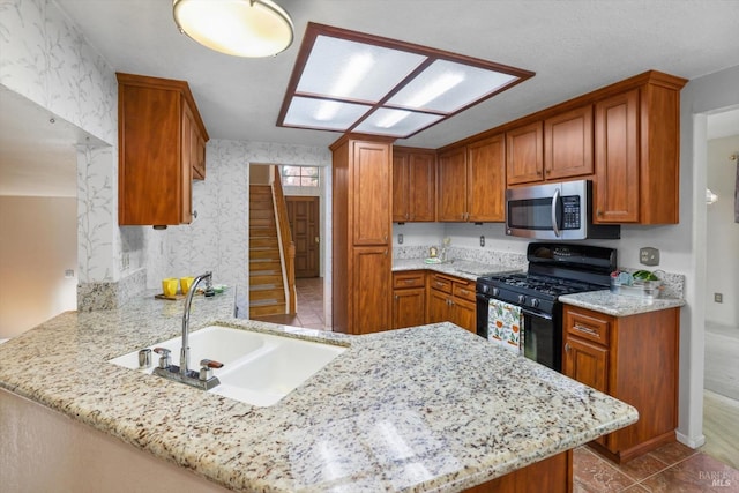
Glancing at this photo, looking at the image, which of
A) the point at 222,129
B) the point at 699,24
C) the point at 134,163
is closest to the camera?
the point at 699,24

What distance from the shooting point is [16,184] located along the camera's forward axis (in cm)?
388

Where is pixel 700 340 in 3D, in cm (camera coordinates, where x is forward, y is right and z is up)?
(223, 214, -60)

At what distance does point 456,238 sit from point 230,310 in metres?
3.17

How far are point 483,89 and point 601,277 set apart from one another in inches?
66.9

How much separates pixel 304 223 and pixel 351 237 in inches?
216

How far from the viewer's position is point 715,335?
13.4 ft

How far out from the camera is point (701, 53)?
1.89 metres

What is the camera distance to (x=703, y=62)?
6.55ft

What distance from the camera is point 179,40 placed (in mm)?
1749

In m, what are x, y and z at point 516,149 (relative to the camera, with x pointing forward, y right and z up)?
(3.15, 1.34, 0.88)

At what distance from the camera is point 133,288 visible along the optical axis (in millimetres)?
2365

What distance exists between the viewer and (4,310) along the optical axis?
196 inches

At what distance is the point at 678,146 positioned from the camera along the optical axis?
2.25 meters

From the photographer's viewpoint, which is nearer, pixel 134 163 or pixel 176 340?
pixel 176 340

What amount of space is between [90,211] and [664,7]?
10.0ft

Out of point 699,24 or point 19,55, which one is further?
point 699,24

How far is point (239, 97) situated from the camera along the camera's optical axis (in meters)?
2.53

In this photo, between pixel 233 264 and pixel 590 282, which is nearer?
pixel 590 282

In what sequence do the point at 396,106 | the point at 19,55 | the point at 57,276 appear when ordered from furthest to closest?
the point at 57,276, the point at 396,106, the point at 19,55

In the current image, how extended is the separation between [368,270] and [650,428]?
249cm

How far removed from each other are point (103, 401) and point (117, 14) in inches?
63.5

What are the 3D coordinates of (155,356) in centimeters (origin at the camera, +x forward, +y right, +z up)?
(150, -93, -47)
